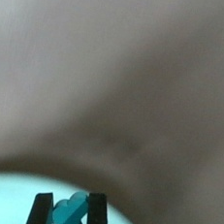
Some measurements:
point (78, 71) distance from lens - 22.7 cm
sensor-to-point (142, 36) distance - 22.3 cm
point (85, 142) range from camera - 24.0 cm
